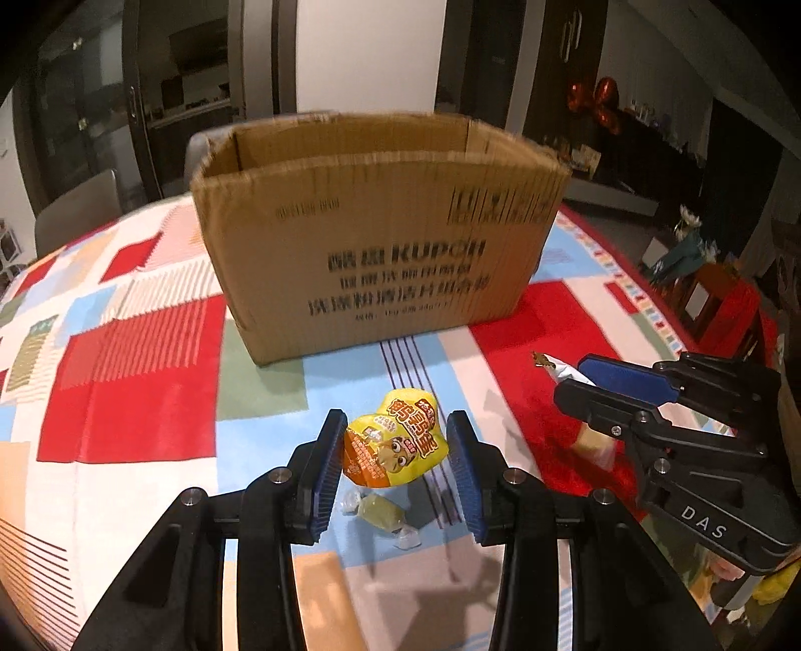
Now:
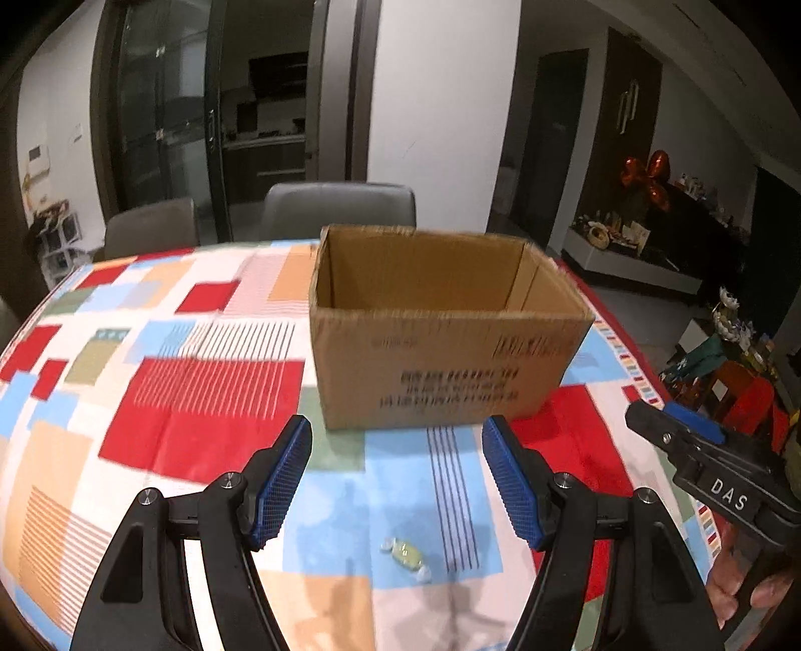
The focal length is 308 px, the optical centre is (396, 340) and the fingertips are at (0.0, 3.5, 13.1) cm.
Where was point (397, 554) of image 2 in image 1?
[366, 514]
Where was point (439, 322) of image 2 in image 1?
[364, 169]
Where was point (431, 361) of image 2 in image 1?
[365, 233]
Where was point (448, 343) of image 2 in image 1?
[382, 203]
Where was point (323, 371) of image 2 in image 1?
[226, 273]
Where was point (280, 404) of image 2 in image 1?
[202, 345]
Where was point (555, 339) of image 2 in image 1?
[526, 196]
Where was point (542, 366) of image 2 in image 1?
[515, 238]
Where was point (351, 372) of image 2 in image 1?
[259, 267]
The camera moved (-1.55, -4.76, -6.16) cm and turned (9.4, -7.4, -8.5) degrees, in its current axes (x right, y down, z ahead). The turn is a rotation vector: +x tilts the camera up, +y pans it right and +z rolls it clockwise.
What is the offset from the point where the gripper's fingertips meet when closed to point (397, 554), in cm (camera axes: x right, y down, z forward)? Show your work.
Same point in image 1: (366, 514)
Lens distortion: too large to triangulate
Depth by eye ≈ 20.1 cm
Right of the camera ≈ 0.1 cm
Down from the camera ≈ 16.9 cm
Offset = (right, down, depth) − fingertips = (0.1, 16.9, 20.1) − (0.0, 3.5, 13.1) = (0.1, 13.4, 7.0) cm
Between the fingers? no
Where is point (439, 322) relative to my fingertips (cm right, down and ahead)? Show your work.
Same point in image 1: (364, 169)
Lens distortion: too large to triangulate
Depth by eye ≈ 20.5 cm
Right of the camera = (x − centre x) × depth / focal length = (439 − 396) × 20.5 / 308 = 2.9 cm
Down from the camera = (y − centre y) × depth / focal length = (322 − 340) × 20.5 / 308 = -1.2 cm
Offset = (right, down, depth) − fingertips = (2.9, -1.2, 20.5) − (0.0, 3.5, 13.1) = (2.9, -4.7, 7.4) cm
Between the fingers? no
